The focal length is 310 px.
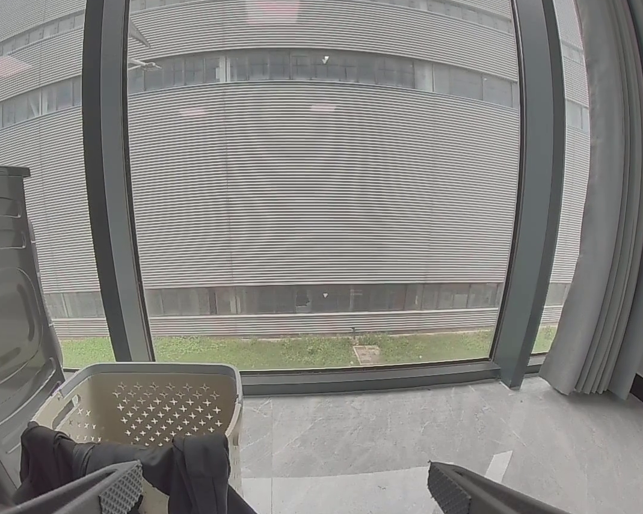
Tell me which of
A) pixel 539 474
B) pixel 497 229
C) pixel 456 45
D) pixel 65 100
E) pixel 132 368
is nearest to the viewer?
pixel 132 368

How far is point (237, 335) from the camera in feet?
3.523

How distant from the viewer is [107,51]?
0.733 m

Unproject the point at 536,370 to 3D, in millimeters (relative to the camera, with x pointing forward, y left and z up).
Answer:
(1218, -982, -466)

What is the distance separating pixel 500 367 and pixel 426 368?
34.0cm

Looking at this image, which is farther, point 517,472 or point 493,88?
point 493,88

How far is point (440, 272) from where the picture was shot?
1155 mm

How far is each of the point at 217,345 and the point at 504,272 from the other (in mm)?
1168

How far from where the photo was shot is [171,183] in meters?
0.948

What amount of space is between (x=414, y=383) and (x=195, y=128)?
1.197 metres

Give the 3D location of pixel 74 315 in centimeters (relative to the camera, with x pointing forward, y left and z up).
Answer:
(93.5, 91.7, -19.1)

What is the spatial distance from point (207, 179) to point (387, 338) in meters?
0.863

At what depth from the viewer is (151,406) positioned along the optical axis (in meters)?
0.598

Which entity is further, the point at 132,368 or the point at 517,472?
the point at 517,472

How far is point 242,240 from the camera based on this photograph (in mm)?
1020

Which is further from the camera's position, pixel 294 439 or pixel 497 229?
pixel 497 229

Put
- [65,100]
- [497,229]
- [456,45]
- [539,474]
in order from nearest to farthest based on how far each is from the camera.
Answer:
[539,474], [65,100], [456,45], [497,229]

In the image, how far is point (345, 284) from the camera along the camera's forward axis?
1104 mm

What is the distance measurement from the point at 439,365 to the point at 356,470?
639mm

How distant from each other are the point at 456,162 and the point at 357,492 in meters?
1.087

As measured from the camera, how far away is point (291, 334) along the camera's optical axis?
1105 mm

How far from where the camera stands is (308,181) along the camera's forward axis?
102.0 centimetres

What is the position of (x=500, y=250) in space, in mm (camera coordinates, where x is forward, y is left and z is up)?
(1180, -710, 43)
